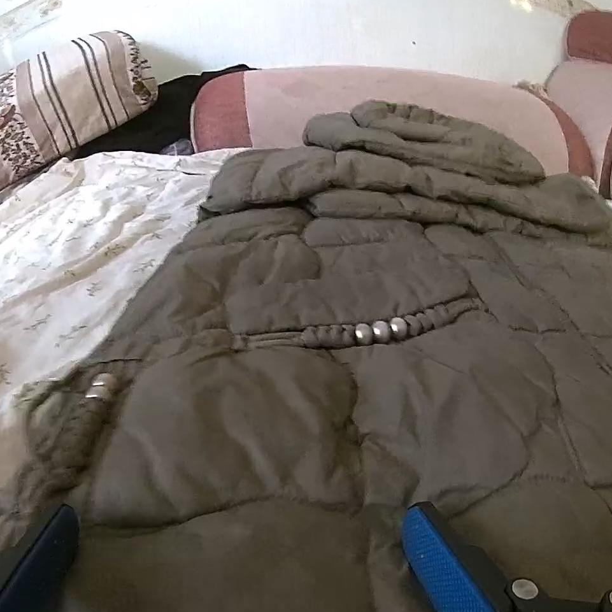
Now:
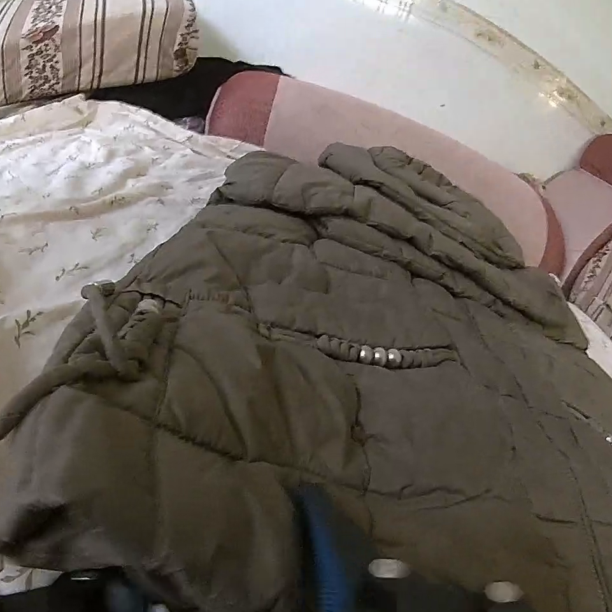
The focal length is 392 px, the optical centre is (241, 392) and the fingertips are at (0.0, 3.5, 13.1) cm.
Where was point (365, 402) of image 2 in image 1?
[362, 393]
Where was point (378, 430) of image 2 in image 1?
[373, 425]
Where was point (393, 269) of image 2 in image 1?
[396, 226]
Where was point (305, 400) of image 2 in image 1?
[264, 417]
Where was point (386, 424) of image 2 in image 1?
[384, 415]
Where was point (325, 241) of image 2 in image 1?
[317, 220]
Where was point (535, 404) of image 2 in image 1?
[590, 329]
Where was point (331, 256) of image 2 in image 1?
[321, 235]
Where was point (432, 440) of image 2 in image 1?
[442, 421]
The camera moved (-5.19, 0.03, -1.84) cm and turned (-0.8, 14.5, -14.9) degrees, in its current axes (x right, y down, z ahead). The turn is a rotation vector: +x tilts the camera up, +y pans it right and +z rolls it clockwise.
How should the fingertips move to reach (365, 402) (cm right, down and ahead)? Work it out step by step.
Same point in image 1: (362, 393)
Lens distortion: small
Without the rotation = (362, 393) rotated by (0.8, -14.5, 14.9) degrees = (257, 405)
Shift in x = 257 - 365 = -108 px
Pixels from centre = 257 - 241 = 16 px
Depth = (focal length * move right - pixels from centre * move ahead) / shift = (392 * (-5.19) - 16 * (-1.84)) / (-108) = (-2034.48 - (-29.44)) / (-108) = -2005.04 / (-108) = 18.6 cm
Right of the camera ≈ 6.1 cm
Down from the camera ≈ 0.5 cm
From the fingertips = (right, down, depth) - fingertips = (6.1, 0.5, 18.6) - (0.0, 3.5, 13.1) = (6.1, -3.0, 5.5) cm
Between the fingers? no
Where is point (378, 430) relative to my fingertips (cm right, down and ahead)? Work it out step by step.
Same point in image 1: (373, 425)
Lens distortion: small
Without the rotation = (373, 425) rotated by (0.8, -14.5, 14.9) degrees = (259, 437)
Shift in x = 259 - 378 = -119 px
Pixels from centre = 259 - 241 = 18 px
Depth = (focal length * move right - pixels from centre * move ahead) / shift = (392 * (-5.19) - 18 * (-1.84)) / (-119) = (-2034.48 - (-33.12)) / (-119) = -2001.36 / (-119) = 16.8 cm
Right of the camera ≈ 6.1 cm
Down from the camera ≈ 1.7 cm
From the fingertips = (right, down, depth) - fingertips = (6.1, 1.7, 16.8) - (0.0, 3.5, 13.1) = (6.1, -1.8, 3.7) cm
Between the fingers? no
